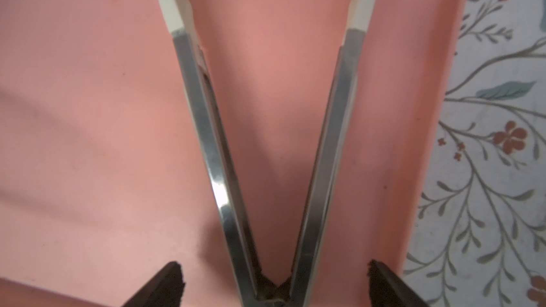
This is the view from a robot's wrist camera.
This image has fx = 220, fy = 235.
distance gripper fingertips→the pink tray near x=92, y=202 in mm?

98

